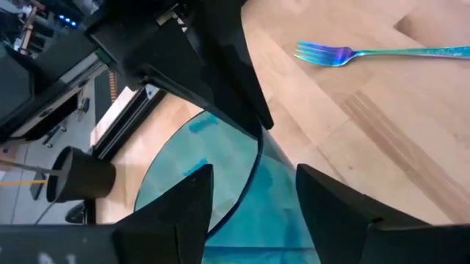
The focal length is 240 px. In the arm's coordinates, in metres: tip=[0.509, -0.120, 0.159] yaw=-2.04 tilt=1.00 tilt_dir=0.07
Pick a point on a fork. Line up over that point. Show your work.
Fork: at (324, 55)
Where the gripper would land: (259, 175)
Gap right in the image ≈ 0.007 m
Gap up in the image ≈ 0.175 m
Image right, in the arm's axes = (cos(yaw), sin(yaw)) = (cos(-2.04), sin(-2.04)) = (-0.452, -0.892)
Image up, in the arm's axes = (-sin(yaw), cos(yaw)) = (0.892, -0.452)
Move = gap right × image right + gap up × image up = 0.007 × (-0.452, -0.892) + 0.175 × (0.892, -0.452) = (0.153, -0.085) m
New position = tip + move = (0.509, -0.120) + (0.153, -0.085) = (0.662, -0.205) m
Distance to move = √(0.153² + (-0.085)²) = 0.175 m
Lined up to begin with (within 0.02 m)? 0.175 ≥ 0.02, so no
